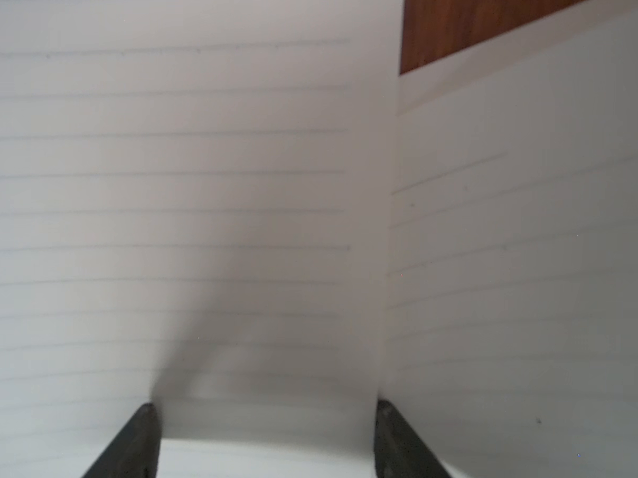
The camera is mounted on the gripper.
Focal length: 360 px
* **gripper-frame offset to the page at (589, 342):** Right 0.08 m / up 0.03 m / forward 0.00 m
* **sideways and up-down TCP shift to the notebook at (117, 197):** Left 0.04 m / up 0.06 m
